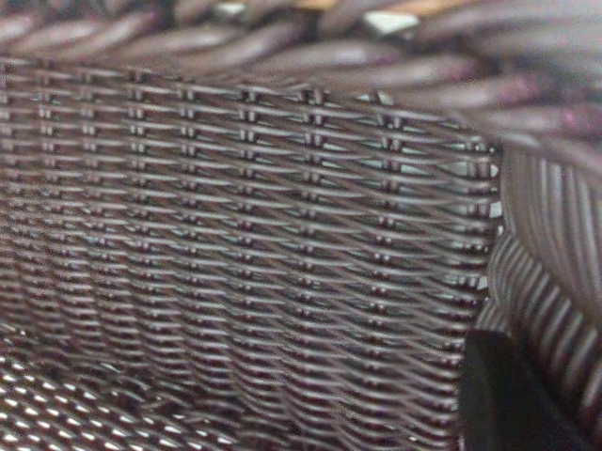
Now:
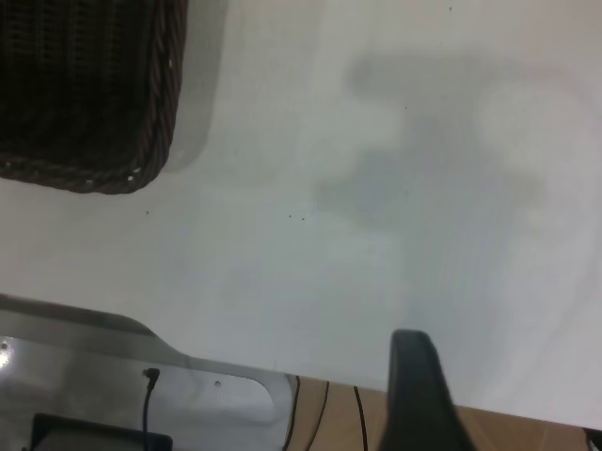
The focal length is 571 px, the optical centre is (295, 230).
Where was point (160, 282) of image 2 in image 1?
out of view
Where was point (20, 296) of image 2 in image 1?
out of view
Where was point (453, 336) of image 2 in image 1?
out of view
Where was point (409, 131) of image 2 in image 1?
out of view
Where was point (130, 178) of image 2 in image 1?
out of view
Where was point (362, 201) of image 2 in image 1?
out of view
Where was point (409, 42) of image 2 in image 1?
out of view
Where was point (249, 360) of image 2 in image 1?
out of view
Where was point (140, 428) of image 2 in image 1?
out of view
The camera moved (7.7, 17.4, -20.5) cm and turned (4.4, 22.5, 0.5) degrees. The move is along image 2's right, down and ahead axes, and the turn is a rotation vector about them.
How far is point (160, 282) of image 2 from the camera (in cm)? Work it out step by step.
Match in image 1: out of view, so can't triangulate
Depth by eye ≈ 44.2 cm
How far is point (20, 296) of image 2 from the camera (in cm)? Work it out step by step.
Match in image 1: out of view, so can't triangulate
Depth by eye ≈ 44.8 cm
